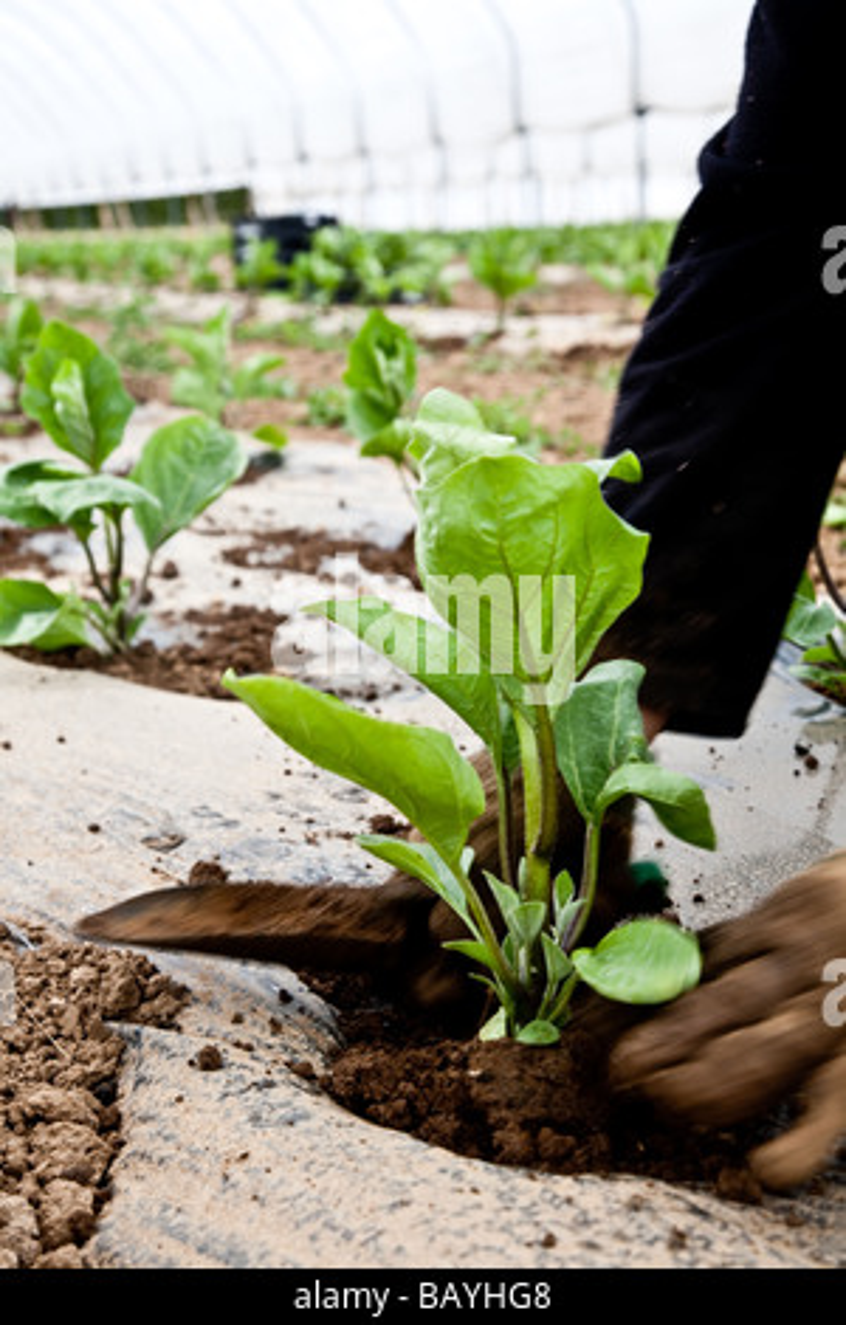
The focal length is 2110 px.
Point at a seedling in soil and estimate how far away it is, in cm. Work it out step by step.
Position in the image: (523, 709)
Edge pixels: (461, 398), (556, 1036)
Apparent size = sqrt((556 - 461)^2 + (1036 - 398)^2) = 645 px
Actual size: about 26.3 cm
Depth = focal length * actual size / apparent size = 2110 * 26.3 / 645 = 86.0 cm
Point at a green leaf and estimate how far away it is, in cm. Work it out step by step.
Position in the image: (376, 756)
Edge pixels: (229, 672), (477, 816)
Apparent size = sqrt((477 - 229)^2 + (816 - 672)^2) = 287 px
Actual size: about 11.4 cm
Depth = focal length * actual size / apparent size = 2110 * 11.4 / 287 = 83.8 cm
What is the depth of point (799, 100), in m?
1.021
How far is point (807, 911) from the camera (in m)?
0.848
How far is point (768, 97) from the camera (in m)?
1.032
